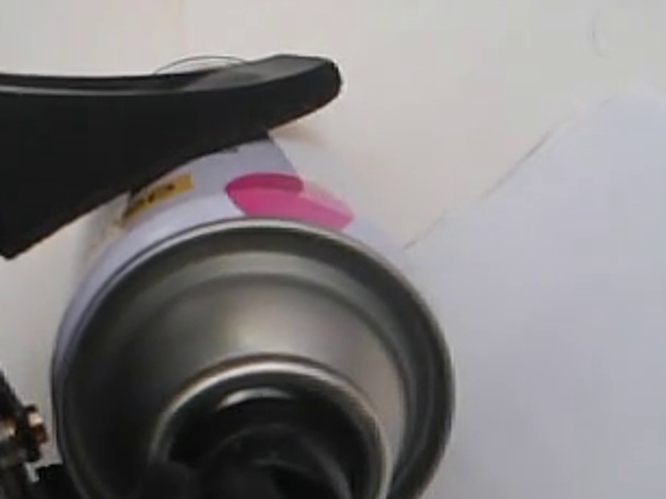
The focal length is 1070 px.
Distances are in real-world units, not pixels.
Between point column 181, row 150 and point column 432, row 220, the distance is 5.4 in.
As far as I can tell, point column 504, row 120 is 13.1 in from the camera.
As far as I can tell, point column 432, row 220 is 12.8 in from the camera.
